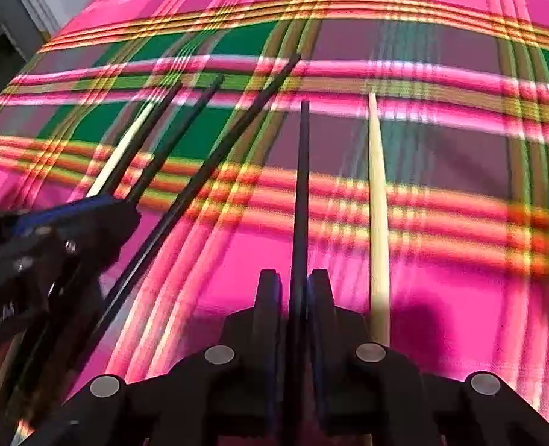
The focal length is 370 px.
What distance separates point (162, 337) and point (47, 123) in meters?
0.200

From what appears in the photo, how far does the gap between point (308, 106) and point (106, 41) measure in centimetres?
22.2

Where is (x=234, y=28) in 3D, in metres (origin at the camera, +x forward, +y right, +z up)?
(0.226, -0.029, 0.130)

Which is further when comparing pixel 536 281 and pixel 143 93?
pixel 143 93

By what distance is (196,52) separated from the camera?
21.9cm

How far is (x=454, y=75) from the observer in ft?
0.520

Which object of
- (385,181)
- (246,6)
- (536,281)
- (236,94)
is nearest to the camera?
(536,281)

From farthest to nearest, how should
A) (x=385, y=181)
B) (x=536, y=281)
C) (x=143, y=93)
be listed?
(x=143, y=93) > (x=385, y=181) > (x=536, y=281)

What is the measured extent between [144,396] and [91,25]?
1.230 feet

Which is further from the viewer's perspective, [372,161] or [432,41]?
[432,41]

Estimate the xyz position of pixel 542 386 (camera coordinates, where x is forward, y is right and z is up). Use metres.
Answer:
(0.089, 0.086, -0.056)

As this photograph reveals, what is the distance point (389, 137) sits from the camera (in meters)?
0.151

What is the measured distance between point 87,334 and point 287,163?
11.6cm

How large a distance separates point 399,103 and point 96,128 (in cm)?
17.8

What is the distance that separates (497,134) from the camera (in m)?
0.138

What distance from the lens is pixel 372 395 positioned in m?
0.072

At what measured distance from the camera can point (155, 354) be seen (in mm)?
130

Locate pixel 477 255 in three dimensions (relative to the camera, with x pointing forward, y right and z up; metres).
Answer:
(0.117, 0.072, -0.013)

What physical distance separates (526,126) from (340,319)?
12.4 centimetres

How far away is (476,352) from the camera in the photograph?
0.335 feet

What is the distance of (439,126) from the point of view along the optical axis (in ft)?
0.483

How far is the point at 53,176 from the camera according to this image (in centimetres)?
19.9

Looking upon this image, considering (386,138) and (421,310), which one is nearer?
(421,310)
